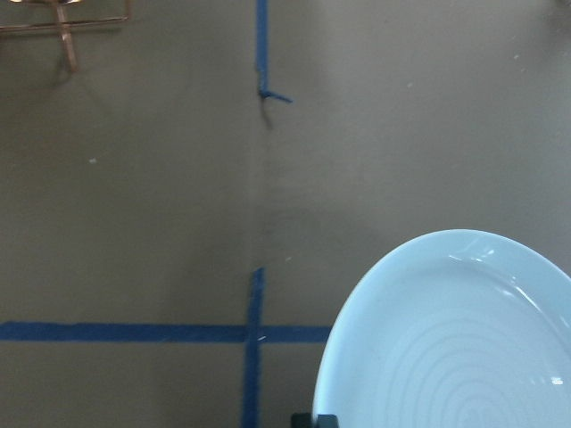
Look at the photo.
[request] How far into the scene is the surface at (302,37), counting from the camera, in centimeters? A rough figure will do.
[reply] Roughly 35 cm.
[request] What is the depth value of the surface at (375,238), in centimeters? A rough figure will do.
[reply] Roughly 29 cm.
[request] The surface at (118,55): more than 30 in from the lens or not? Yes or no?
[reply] No.
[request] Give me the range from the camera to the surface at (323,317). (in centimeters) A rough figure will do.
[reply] Roughly 26 cm.
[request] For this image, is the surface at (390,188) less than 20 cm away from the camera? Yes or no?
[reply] No.
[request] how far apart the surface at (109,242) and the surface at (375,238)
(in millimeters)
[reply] Roughly 173 mm.
